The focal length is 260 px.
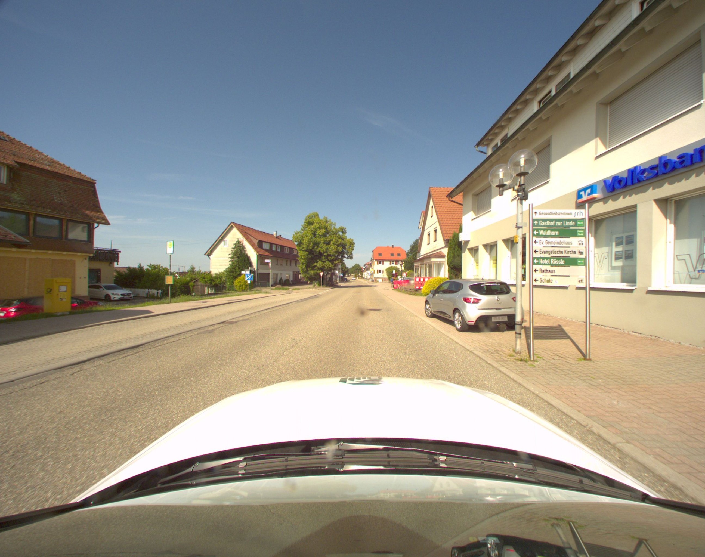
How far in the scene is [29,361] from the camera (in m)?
4.93

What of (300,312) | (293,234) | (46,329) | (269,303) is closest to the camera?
(46,329)

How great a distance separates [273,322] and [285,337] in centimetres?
263

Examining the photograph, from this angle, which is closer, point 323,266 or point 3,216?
point 3,216

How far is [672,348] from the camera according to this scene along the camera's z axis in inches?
196

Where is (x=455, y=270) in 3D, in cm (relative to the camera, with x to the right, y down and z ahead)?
(752, -48, 2030)

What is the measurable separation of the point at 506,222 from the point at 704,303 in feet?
23.8

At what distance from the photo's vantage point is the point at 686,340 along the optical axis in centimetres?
524

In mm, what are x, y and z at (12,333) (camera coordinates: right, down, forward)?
(-8755, 1426, 6705)

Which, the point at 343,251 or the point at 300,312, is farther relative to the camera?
the point at 343,251

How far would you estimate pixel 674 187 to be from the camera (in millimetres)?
5474

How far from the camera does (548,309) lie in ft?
29.6

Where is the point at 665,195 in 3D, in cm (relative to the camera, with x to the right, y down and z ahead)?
(658, -171, 564)

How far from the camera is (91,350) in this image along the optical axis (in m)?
5.73

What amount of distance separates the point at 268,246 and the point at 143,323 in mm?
41386

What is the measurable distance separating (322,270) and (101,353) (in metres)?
35.3

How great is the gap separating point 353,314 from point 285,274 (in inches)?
1788

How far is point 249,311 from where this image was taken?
41.6 ft

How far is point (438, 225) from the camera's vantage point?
25.6 meters

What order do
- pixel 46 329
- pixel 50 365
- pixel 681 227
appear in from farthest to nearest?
pixel 46 329
pixel 681 227
pixel 50 365

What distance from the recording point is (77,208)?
20.4 meters

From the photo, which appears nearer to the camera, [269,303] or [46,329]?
[46,329]

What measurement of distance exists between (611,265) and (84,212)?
31828mm
